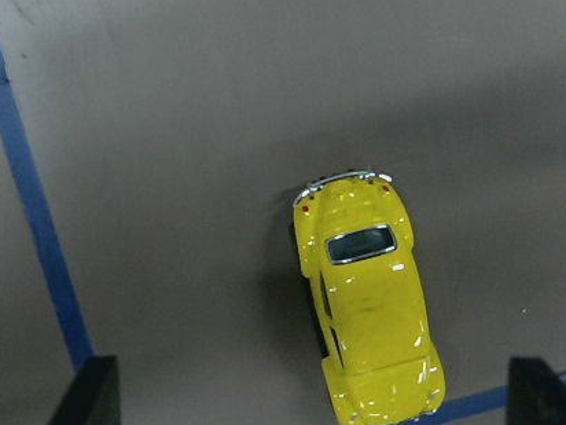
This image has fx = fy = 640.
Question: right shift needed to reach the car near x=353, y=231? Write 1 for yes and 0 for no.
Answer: 1

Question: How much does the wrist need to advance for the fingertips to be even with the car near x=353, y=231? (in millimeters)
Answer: 87 mm

